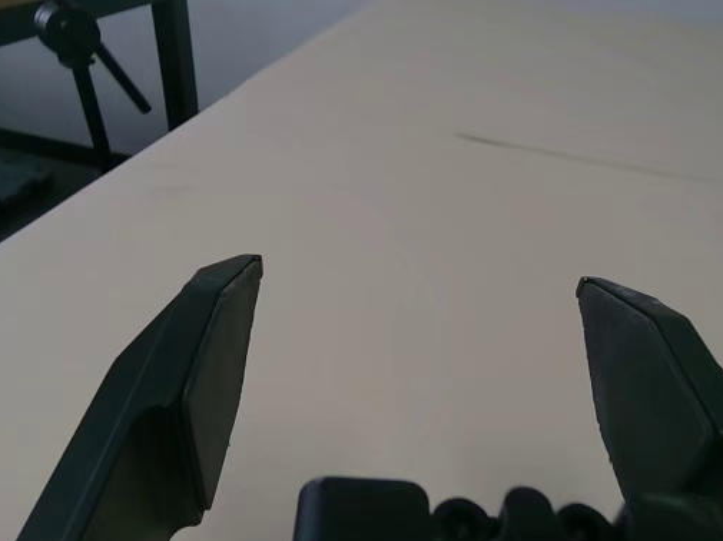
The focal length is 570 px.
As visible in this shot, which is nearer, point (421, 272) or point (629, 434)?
point (629, 434)

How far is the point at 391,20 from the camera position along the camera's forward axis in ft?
2.261

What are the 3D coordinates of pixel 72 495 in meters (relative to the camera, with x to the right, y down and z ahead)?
(-0.034, 0.027, 0.069)

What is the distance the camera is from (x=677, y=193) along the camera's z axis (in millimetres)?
323

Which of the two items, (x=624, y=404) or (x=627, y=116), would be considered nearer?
(x=624, y=404)

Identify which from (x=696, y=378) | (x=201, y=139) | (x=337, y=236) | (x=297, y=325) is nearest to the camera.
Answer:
(x=696, y=378)

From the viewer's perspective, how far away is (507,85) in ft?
1.574

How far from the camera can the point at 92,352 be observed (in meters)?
0.219

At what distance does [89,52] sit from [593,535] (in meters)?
0.652

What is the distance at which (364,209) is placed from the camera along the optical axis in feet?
1.019

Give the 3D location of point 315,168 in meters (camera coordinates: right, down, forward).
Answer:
(-0.028, -0.064, 0.353)

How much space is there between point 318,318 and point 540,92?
1.083 ft

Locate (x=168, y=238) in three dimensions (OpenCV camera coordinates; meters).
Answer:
(-0.096, -0.016, 0.287)

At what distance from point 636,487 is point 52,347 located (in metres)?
0.210

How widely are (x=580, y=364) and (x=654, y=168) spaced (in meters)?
0.197

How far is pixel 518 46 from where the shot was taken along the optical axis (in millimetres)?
583

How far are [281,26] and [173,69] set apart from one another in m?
0.247

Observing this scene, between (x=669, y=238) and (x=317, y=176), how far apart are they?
198 mm

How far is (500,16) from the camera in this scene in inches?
27.55

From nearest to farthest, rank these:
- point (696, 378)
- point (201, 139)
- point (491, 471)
point (696, 378), point (491, 471), point (201, 139)

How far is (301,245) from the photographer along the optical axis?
0.923ft

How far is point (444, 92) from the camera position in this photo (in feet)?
1.534

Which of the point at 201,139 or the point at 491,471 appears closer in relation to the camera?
the point at 491,471
